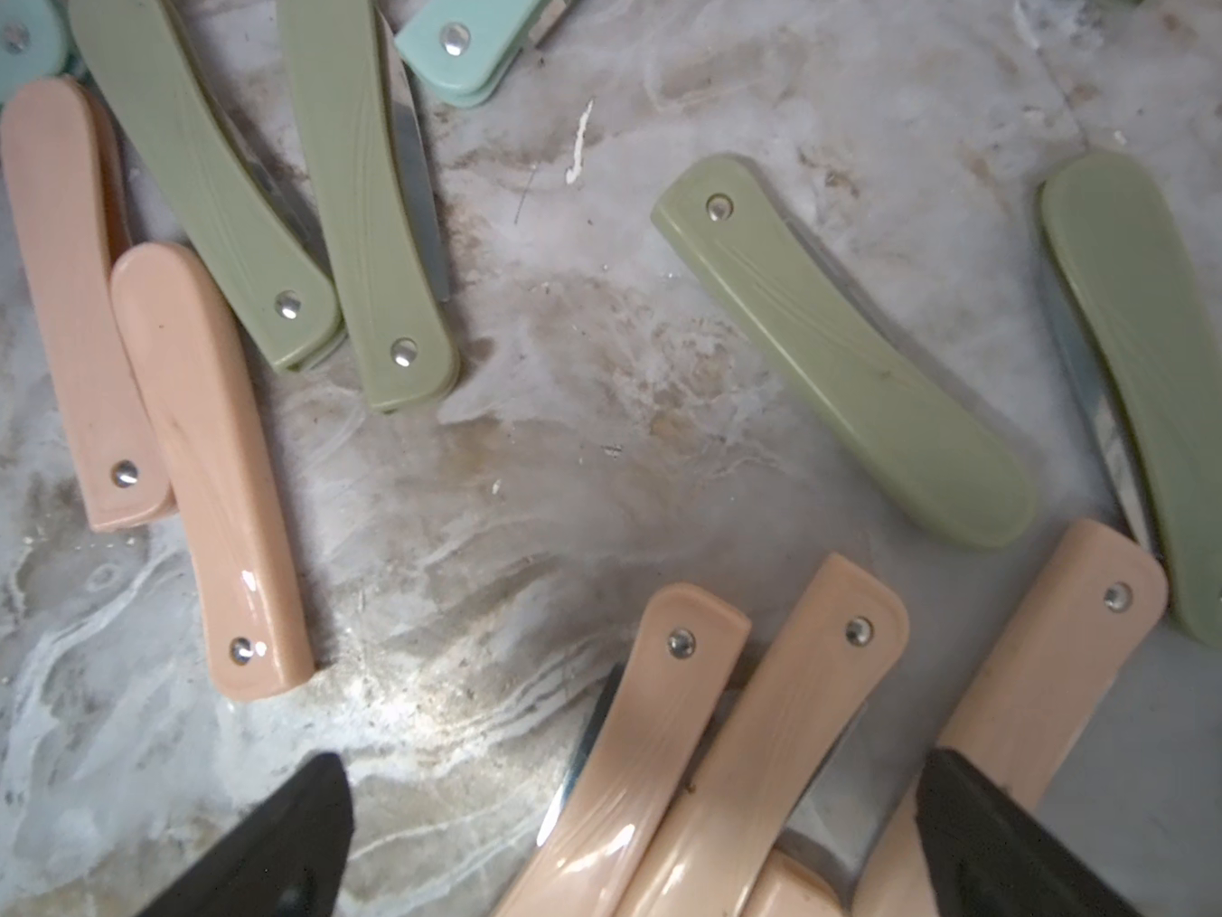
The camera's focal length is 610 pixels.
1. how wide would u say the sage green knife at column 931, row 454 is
2.0 centimeters
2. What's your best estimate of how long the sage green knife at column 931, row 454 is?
9.8 centimeters
